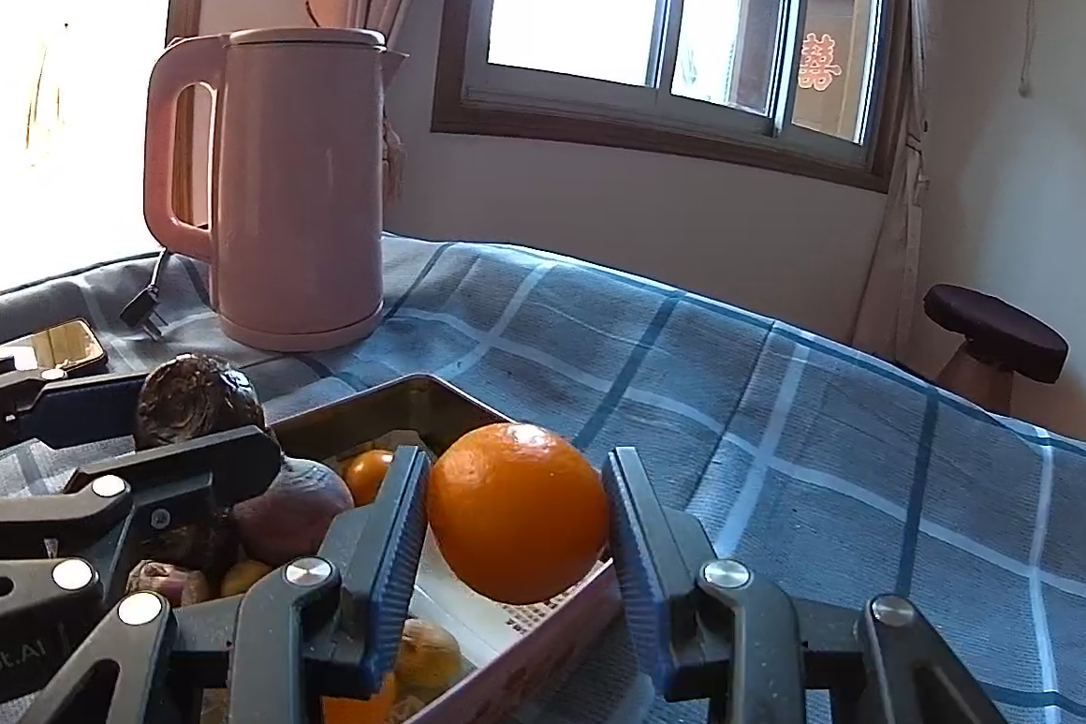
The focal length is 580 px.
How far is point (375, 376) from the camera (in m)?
0.364
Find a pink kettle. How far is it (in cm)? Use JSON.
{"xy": [288, 245], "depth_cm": 38.0}
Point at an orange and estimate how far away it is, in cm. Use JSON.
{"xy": [517, 508], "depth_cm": 10.0}
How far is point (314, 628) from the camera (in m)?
0.069
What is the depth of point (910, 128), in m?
1.795
